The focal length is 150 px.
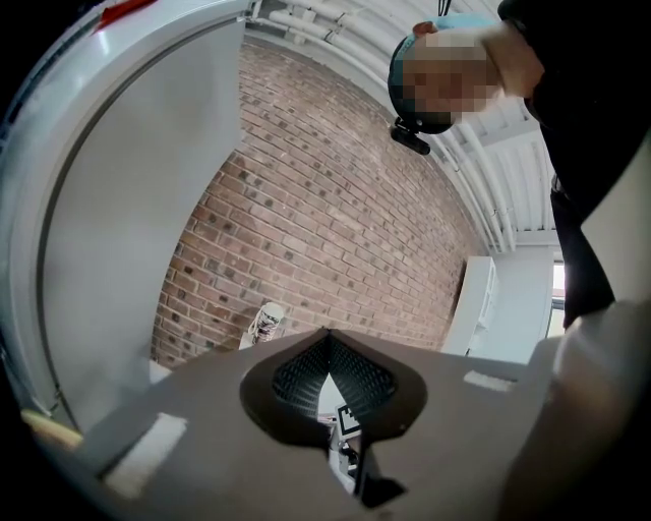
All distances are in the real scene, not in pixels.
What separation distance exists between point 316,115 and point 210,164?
0.644m

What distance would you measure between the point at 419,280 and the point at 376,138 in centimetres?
102.1

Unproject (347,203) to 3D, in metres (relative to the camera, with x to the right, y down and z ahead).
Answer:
(0.106, -0.277, 0.761)

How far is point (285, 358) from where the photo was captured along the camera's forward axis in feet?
0.228

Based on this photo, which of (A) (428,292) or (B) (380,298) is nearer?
(B) (380,298)

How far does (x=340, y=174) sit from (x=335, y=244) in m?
0.369

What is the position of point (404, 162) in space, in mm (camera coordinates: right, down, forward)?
(556, -680, 933)

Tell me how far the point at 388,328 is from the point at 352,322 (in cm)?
29.9

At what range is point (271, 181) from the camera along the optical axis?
0.613 meters

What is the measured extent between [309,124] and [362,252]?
748 millimetres

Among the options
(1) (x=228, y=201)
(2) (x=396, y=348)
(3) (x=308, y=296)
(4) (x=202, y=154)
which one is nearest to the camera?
(2) (x=396, y=348)

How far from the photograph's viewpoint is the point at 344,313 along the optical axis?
0.777 meters

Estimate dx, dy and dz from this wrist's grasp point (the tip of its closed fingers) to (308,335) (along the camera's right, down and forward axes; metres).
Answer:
(-0.020, 0.000, -0.011)

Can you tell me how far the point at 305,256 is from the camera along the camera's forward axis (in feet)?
2.257

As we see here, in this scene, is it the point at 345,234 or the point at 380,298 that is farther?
the point at 380,298

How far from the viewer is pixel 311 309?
2.322 ft

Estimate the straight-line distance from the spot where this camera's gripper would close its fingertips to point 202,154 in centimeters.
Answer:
56.0

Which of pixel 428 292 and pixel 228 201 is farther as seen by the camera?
pixel 428 292

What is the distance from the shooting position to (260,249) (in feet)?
2.010

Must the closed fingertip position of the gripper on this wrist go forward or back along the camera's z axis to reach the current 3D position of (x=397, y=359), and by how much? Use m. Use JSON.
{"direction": "back", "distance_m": 0.044}

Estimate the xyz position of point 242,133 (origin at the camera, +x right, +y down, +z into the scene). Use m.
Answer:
(-0.388, -0.569, 0.544)

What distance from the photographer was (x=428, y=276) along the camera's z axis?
1.059 meters

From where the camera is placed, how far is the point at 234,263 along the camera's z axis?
1.879 ft

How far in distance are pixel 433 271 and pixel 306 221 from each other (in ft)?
3.502

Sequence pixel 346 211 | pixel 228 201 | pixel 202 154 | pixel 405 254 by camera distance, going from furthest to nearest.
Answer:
pixel 405 254
pixel 346 211
pixel 228 201
pixel 202 154

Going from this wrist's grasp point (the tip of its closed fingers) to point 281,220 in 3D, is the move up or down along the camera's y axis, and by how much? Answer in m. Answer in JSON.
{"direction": "up", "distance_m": 0.212}

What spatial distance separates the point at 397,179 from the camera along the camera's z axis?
0.901 m
